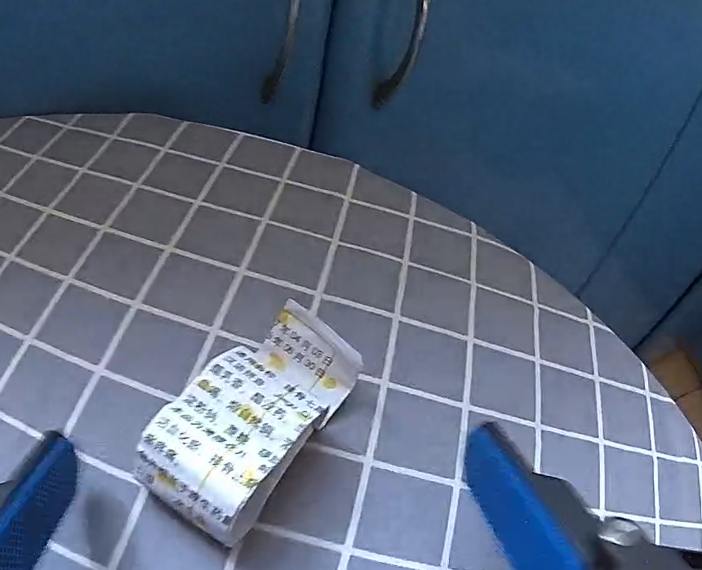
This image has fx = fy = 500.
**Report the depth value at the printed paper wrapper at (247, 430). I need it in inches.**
4.3 inches

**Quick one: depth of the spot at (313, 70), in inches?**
9.8 inches

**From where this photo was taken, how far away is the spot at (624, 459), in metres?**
0.151 metres

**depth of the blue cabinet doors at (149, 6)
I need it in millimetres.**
190 millimetres

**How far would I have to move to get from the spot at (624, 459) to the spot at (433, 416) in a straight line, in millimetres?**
76 millimetres

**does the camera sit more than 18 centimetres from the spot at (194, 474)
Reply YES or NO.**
NO

